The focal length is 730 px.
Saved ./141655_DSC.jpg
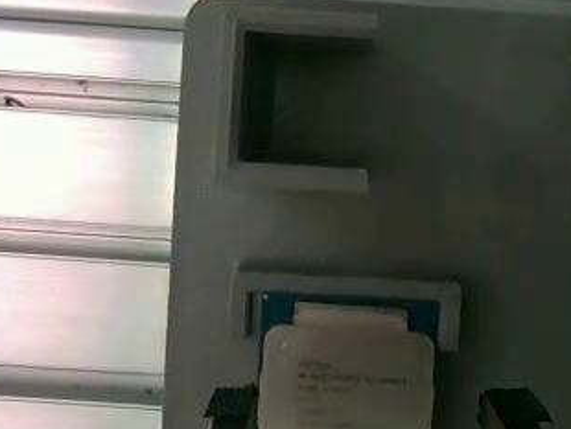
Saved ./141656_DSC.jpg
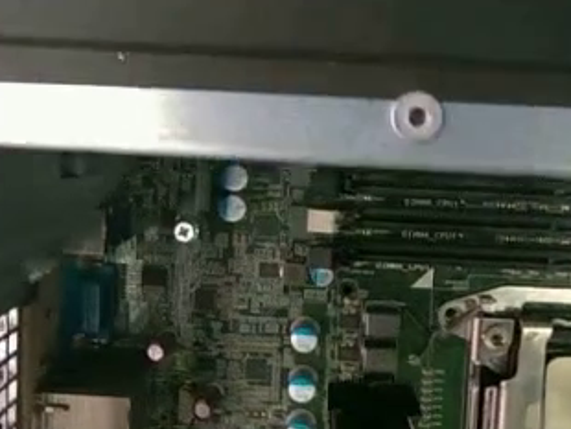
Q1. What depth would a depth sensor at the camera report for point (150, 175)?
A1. 22.8 cm.

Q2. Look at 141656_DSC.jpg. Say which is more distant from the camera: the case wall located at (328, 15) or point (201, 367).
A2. Point (201, 367).

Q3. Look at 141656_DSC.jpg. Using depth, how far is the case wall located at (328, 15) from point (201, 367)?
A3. 18.1 cm.

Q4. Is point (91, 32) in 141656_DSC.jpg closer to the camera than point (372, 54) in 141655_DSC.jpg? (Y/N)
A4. Y.

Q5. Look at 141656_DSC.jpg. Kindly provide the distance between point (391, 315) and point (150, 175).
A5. 8.5 cm.

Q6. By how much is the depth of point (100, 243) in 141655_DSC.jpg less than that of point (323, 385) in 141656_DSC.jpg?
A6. 3.1 cm.

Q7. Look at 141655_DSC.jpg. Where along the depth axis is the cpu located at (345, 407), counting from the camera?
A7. 18.4 cm.

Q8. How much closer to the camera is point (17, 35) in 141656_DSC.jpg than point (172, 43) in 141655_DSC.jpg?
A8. 12.3 cm.

